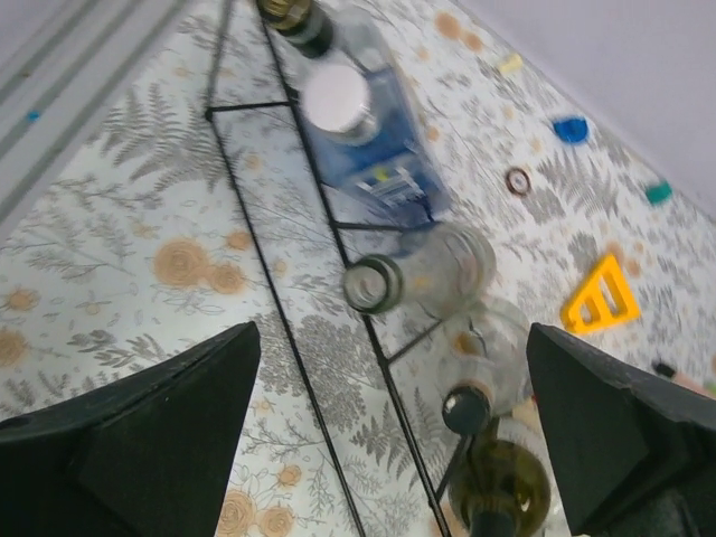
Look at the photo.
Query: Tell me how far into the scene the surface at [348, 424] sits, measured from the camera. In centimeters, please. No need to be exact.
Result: 47cm
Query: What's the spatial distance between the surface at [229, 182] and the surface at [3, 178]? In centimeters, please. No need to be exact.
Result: 18cm
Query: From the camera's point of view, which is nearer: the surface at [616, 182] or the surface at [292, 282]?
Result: the surface at [292, 282]
